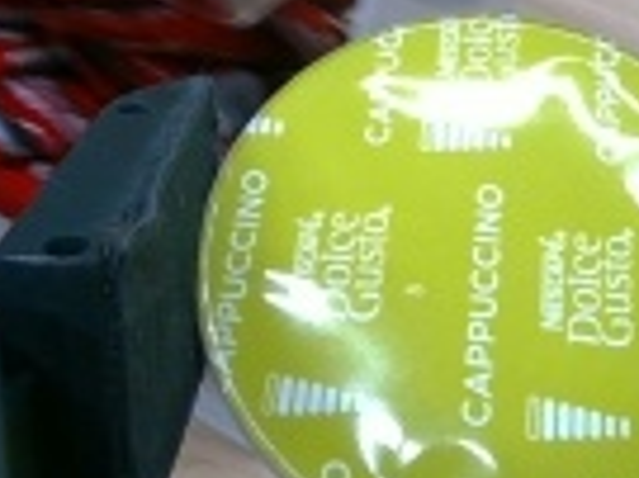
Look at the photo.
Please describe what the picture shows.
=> The picture shows a close-up of a round, shiny, printed object beside a dark block-like part with holes, with blurred red items in the background.
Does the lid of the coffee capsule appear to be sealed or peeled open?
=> The visible part of the lid appears to be sealed.
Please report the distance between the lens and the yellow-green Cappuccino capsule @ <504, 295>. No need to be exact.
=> From where the picture was taken, the yellow-green Cappuccino capsule @ <504, 295> is about 9 centimetres away.
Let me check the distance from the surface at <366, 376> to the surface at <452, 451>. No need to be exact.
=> Straight-line distance, the surface at <366, 376> to the surface at <452, 451>: 1 centimetre.
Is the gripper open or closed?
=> Cannot be determined from this view
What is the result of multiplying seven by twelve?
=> Eighty-four
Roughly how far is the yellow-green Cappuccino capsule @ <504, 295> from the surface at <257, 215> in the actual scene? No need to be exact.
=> The Euclidean distance from the yellow-green Cappuccino capsule @ <504, 295> to the surface at <257, 215> measures 2 centimetres.
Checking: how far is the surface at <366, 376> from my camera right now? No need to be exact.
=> The camera is separated from the surface at <366, 376> by 9 centimetres.
